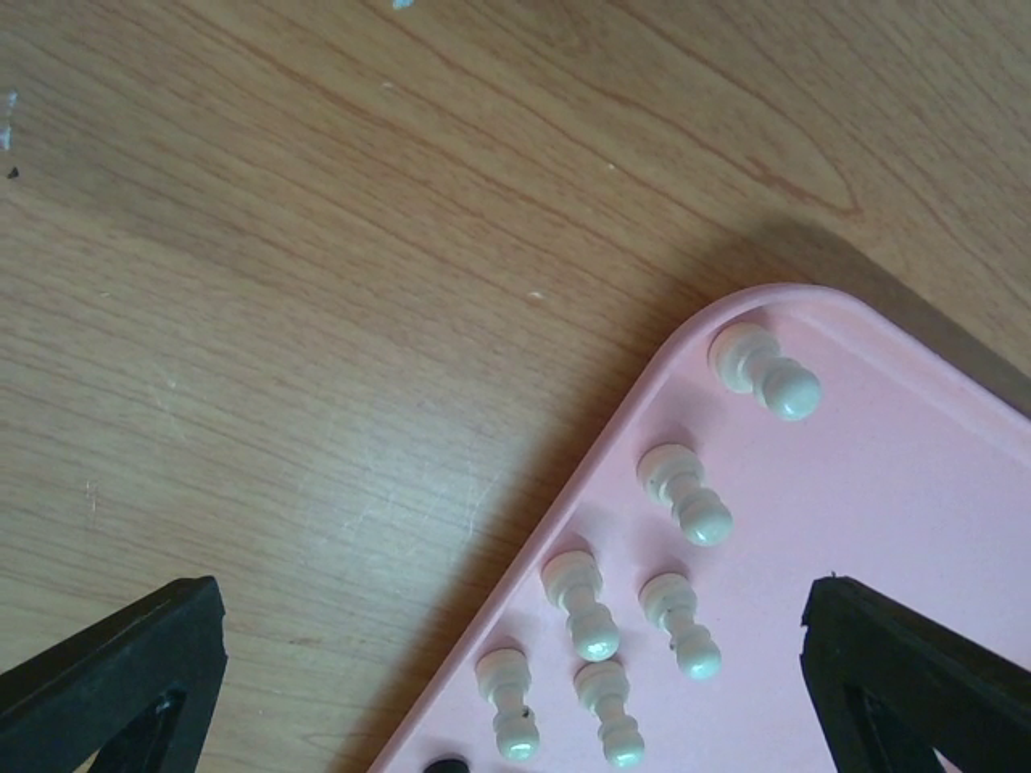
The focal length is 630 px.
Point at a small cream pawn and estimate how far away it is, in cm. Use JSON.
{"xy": [667, 596], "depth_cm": 17.5}
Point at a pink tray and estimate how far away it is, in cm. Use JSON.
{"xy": [896, 490], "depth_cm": 18.2}
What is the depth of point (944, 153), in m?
0.143
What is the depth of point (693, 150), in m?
0.134
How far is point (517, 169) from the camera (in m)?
0.129
